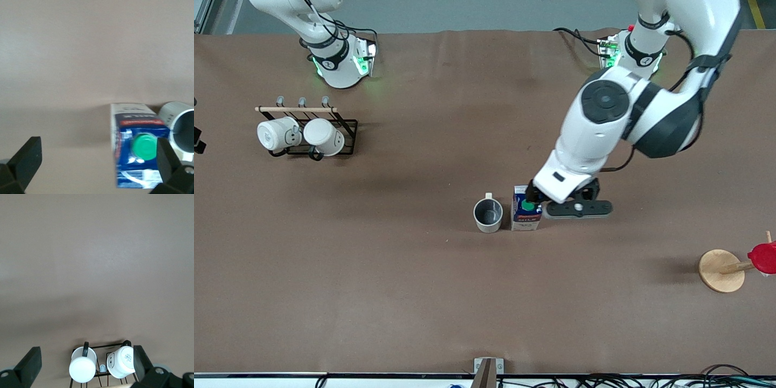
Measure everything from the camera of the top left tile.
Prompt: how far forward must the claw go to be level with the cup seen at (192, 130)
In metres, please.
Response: 0.241 metres.

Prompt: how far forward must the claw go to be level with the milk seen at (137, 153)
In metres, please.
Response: 0.069 metres.

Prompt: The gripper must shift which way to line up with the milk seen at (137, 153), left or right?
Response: Right.

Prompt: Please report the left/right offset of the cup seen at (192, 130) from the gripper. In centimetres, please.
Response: 18.2 centimetres to the right.

